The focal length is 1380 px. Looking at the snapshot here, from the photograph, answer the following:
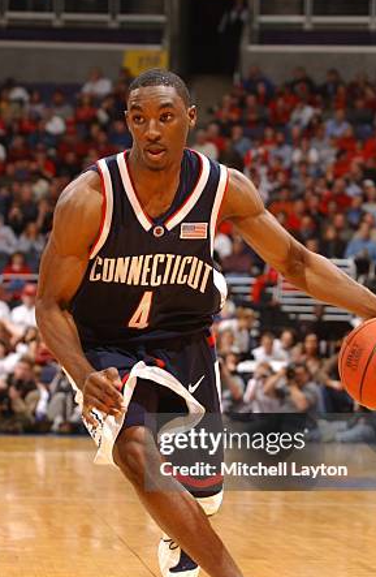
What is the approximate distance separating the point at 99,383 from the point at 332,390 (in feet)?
28.4

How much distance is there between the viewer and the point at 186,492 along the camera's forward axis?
476 centimetres

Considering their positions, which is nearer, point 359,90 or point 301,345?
point 301,345

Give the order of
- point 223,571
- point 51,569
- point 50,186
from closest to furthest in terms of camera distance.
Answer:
point 223,571 → point 51,569 → point 50,186

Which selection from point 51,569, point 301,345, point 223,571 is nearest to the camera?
point 223,571

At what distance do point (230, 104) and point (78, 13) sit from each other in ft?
10.9

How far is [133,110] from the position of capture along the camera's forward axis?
4.94 m

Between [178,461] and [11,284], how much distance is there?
1131cm

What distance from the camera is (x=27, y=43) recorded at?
22.9m

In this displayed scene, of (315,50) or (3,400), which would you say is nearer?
(3,400)

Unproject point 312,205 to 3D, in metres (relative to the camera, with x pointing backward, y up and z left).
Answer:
(-17.58, 1.06, -1.59)

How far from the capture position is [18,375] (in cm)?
1403

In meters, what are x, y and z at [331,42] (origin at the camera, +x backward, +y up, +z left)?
(-22.62, 4.01, -2.33)

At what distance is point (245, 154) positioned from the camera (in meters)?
19.9

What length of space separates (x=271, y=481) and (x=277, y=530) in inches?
95.8

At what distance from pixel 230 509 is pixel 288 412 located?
12.7ft

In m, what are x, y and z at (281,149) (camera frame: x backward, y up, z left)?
(-19.87, 2.00, -1.34)

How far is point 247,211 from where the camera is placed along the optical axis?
5.22 meters

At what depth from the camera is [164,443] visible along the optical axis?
5.28 meters

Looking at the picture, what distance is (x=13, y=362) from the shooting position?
14410 mm

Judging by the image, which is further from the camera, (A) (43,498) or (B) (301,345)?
(B) (301,345)

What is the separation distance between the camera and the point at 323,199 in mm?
18049

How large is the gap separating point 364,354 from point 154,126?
3.94 ft
